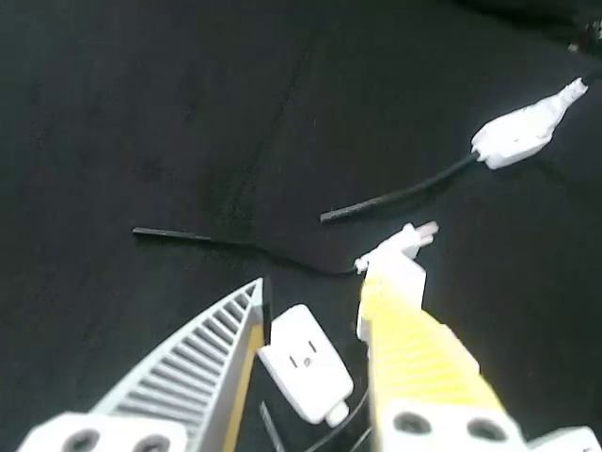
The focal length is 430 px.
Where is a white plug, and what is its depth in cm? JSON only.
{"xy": [299, 358], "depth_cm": 20.1}
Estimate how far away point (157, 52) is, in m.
0.29
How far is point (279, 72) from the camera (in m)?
0.30
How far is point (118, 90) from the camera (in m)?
0.27
